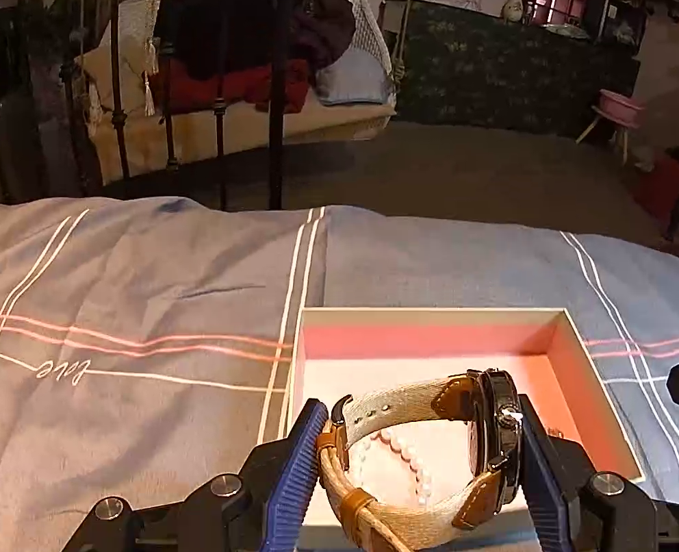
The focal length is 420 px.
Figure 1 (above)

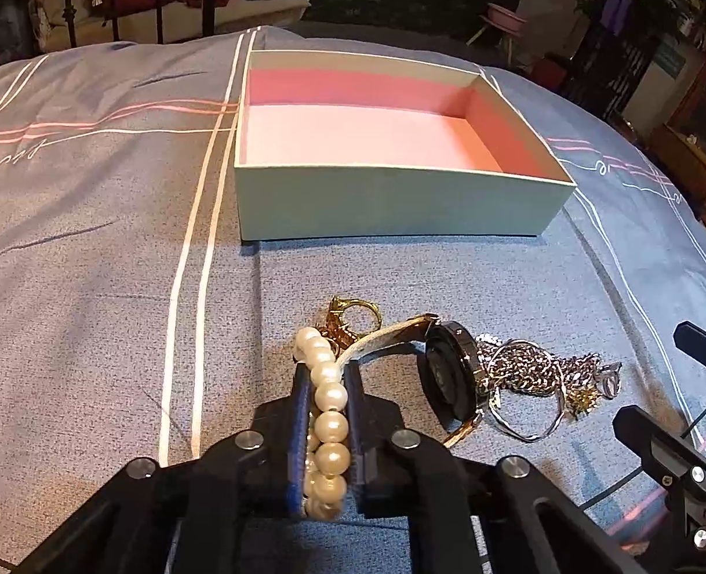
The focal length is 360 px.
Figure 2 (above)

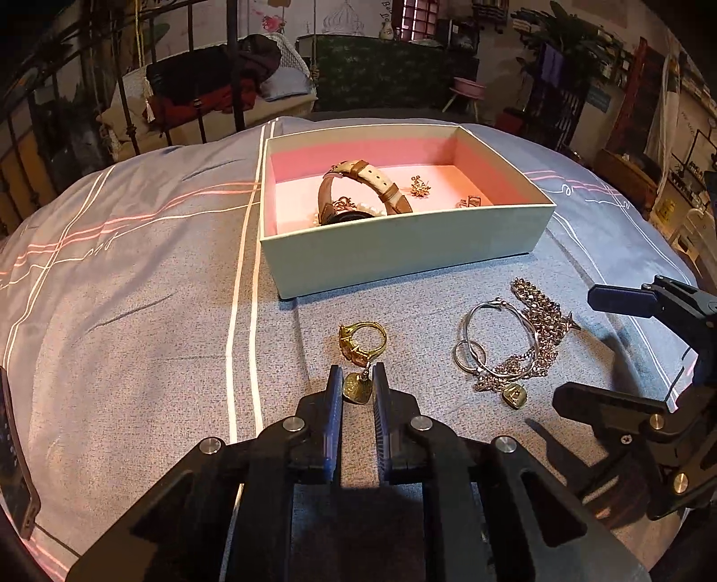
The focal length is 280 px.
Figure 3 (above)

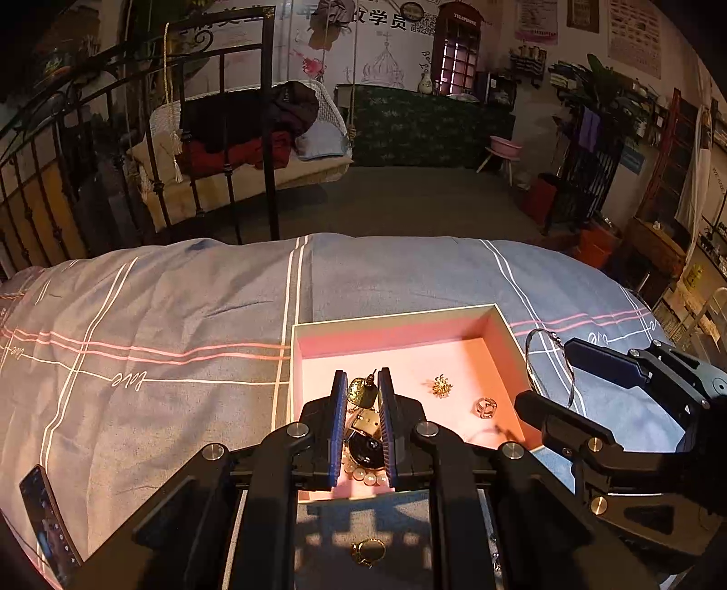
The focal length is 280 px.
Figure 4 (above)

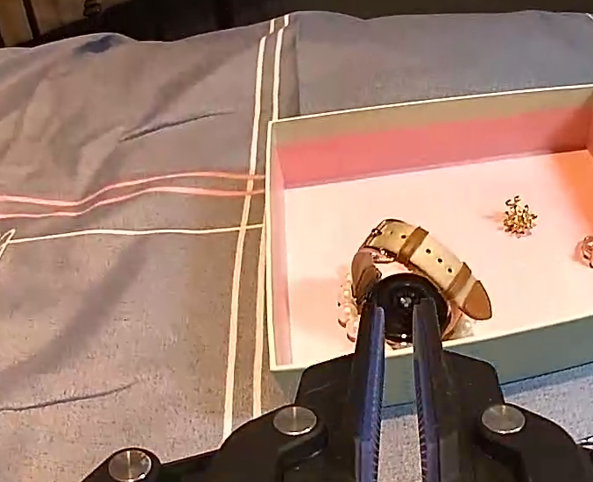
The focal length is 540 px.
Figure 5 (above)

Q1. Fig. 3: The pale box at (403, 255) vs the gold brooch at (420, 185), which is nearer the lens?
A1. pale box

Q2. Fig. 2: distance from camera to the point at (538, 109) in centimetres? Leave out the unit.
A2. 37.7

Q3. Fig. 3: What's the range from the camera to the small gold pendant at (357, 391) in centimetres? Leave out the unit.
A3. 12.4

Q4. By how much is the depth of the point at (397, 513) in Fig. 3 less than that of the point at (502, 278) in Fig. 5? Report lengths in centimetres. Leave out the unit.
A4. 17.0

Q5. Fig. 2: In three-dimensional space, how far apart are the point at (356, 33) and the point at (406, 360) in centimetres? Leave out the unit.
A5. 230.6

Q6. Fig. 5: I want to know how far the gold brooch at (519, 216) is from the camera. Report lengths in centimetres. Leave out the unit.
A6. 27.3

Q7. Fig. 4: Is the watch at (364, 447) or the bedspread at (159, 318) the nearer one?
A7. watch

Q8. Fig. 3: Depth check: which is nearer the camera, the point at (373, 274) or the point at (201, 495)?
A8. point at (201, 495)

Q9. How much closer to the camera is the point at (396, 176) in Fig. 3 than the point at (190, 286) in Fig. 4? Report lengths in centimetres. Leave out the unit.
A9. 8.2

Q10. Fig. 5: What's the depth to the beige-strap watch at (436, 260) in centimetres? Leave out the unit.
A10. 20.9

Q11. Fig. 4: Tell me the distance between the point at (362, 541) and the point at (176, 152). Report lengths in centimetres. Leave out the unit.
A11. 90.8

